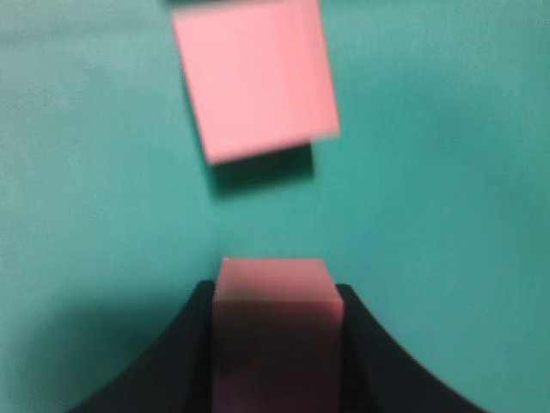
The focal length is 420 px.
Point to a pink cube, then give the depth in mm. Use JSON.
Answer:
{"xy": [273, 323], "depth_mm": 92}

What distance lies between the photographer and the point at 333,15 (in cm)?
11.5

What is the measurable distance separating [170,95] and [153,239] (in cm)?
4.0

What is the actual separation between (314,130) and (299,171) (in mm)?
30

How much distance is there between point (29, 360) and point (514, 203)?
0.499 feet

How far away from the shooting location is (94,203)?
11.4 cm

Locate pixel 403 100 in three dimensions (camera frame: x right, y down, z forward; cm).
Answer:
(3.6, -2.6, 12.2)

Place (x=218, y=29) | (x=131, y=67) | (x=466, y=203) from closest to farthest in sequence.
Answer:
1. (x=218, y=29)
2. (x=131, y=67)
3. (x=466, y=203)

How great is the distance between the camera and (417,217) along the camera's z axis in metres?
0.130

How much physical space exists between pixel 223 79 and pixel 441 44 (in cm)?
6.9

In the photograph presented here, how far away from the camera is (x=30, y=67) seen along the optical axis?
105 millimetres

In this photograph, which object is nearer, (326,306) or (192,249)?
(326,306)

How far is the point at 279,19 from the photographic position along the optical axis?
3.50 inches

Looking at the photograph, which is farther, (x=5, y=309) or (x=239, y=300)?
(x=5, y=309)

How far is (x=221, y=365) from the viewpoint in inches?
3.67

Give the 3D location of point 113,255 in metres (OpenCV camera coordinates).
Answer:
(-0.045, 0.018, 0.118)

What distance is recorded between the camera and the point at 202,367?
0.080m

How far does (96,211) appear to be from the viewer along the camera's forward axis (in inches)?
4.50
